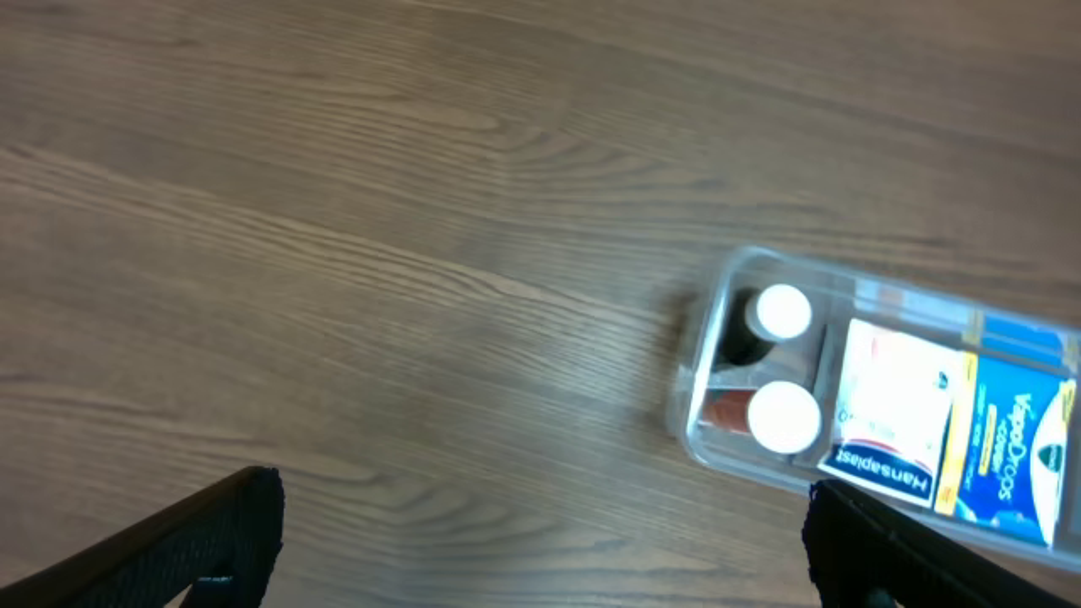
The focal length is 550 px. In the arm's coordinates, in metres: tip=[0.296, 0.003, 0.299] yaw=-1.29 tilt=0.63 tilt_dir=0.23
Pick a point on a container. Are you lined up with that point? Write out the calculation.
Container: at (875, 382)
Where the gripper would land if lowered vertically: (523, 424)
Gap right in the image ≈ 0.235 m
Gap up in the image ≈ 0.030 m
Image right, in the arm's axes = (cos(yaw), sin(yaw)) = (cos(-1.29), sin(-1.29)) = (0.277, -0.961)
Image up, in the arm's axes = (-sin(yaw), cos(yaw)) = (0.961, 0.277)
Move = gap right × image right + gap up × image up = 0.235 × (0.277, -0.961) + 0.030 × (0.961, 0.277) = (0.094, -0.218) m
Target = tip + move = (0.296, 0.003) + (0.094, -0.218) = (0.390, -0.215) m
Length of the move = √(0.094² + (-0.218)²) = 0.237 m
Lined up (within 0.02 m)? 0.237 ≥ 0.02, so no
